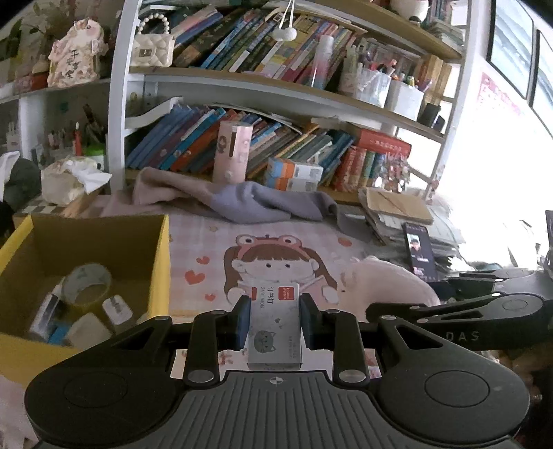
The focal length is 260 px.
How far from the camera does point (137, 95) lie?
64.2cm

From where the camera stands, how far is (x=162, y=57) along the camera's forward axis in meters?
0.45

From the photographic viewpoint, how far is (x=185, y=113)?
60.6cm

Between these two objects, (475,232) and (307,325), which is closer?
(307,325)

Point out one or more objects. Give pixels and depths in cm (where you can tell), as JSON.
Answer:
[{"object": "yellow cardboard box", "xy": [161, 262]}, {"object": "small grey staple box", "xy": [275, 328], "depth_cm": 12.0}, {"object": "tape roll", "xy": [86, 283], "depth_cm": 31.9}, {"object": "grey-pink blanket", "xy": [241, 200], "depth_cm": 57.6}, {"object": "bookshelf", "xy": [277, 138], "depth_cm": 69.1}]

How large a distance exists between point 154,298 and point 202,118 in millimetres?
559

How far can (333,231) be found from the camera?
65.3 cm

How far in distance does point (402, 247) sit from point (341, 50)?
0.56 m

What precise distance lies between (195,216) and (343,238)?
0.36 meters

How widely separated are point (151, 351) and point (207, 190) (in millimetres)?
527

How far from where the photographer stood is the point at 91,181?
410mm

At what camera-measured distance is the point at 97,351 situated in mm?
61

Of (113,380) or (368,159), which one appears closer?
(113,380)

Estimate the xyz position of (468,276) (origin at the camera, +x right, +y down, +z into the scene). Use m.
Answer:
(0.187, 0.037, 0.199)

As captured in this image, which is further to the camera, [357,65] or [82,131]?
[82,131]

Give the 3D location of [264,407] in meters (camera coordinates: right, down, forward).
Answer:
(-0.003, 0.038, 0.050)

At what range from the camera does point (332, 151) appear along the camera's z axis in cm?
74.1

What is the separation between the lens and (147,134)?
614 millimetres
